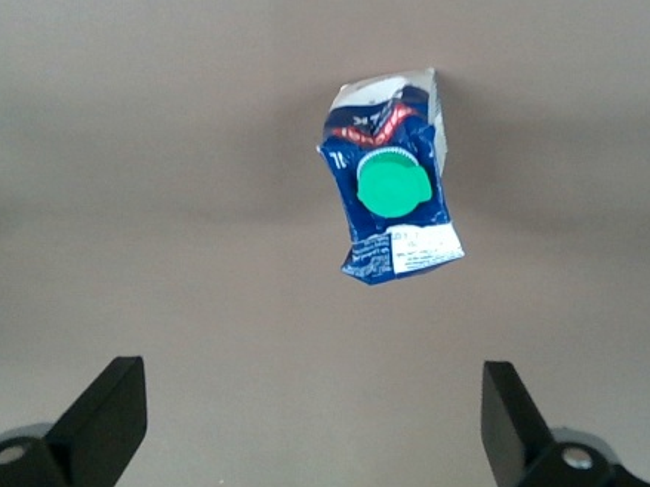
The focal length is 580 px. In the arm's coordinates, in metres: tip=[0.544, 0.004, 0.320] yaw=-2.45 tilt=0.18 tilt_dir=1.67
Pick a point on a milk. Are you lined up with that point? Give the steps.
Milk: at (391, 199)
Where the gripper would land: (357, 227)
Gap right in the picture ≈ 0.017 m
Gap up in the picture ≈ 0.016 m
Picture right, in the arm's axes = (cos(yaw), sin(yaw)) = (cos(-2.45), sin(-2.45)) = (-0.770, -0.638)
Picture up, in the arm's axes = (-sin(yaw), cos(yaw)) = (0.638, -0.770)
Move = gap right × picture right + gap up × picture up = 0.017 × (-0.770, -0.638) + 0.016 × (0.638, -0.770) = (-0.003, -0.023) m
Target = tip + move = (0.544, 0.004) + (-0.003, -0.023) = (0.541, -0.019) m
Distance to move = √((-0.003)² + (-0.023)²) = 0.023 m
Lined up (within 0.02 m)? 0.023 ≥ 0.02, so no
